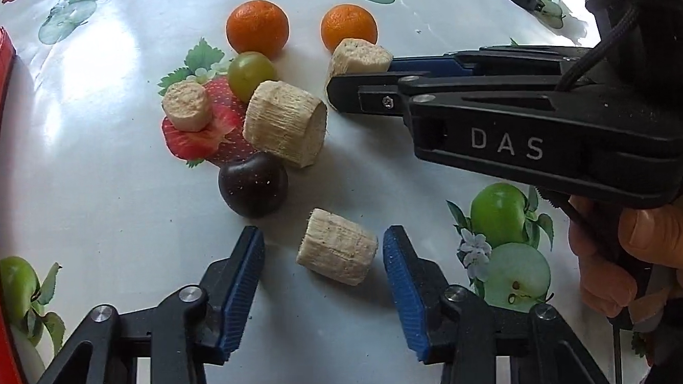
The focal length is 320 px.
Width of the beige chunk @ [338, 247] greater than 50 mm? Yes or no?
No
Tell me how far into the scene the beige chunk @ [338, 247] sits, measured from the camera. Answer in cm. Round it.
11
